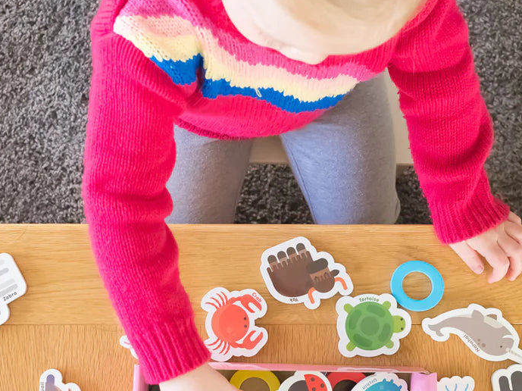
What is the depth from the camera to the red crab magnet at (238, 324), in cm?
65.2
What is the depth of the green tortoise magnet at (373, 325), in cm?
65.8
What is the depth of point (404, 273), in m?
0.67
